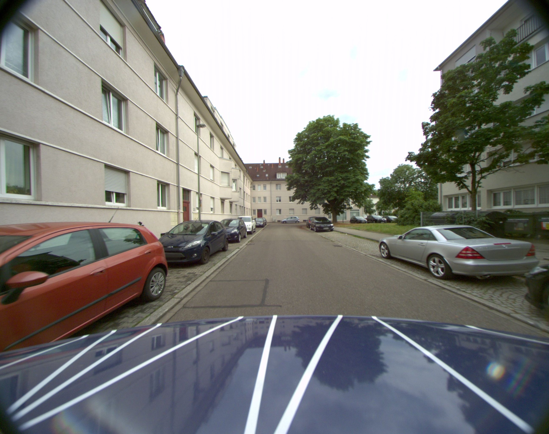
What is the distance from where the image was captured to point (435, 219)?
33.8ft

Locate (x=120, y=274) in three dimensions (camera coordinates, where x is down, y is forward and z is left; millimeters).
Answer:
(806, 2789, 2245)

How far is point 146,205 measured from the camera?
9120 millimetres

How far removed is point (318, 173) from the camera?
30.5 meters

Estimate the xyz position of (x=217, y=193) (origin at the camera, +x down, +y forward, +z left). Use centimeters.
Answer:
(-265, 1973, 596)

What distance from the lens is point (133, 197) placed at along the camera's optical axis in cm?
834

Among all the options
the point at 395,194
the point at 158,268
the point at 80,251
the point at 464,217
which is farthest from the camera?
the point at 395,194

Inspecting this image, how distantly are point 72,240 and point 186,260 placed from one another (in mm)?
3466

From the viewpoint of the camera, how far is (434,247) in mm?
4985

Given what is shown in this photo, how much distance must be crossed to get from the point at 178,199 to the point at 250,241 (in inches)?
211

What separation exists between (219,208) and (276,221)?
27.2 meters

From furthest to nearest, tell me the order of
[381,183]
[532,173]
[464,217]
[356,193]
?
[381,183]
[356,193]
[532,173]
[464,217]

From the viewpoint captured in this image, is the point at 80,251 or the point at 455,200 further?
the point at 455,200

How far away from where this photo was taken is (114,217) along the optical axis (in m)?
7.35

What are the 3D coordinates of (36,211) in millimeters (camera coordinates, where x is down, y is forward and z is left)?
(-196, 4938, 6116)

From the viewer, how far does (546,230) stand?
29.6ft

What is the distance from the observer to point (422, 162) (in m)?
11.6

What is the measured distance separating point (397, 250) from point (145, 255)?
6.97 metres

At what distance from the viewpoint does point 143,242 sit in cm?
362

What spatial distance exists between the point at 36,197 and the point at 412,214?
24.3 m

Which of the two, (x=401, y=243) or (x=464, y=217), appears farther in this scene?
(x=464, y=217)

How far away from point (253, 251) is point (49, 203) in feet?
22.9

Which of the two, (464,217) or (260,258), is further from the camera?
(464,217)
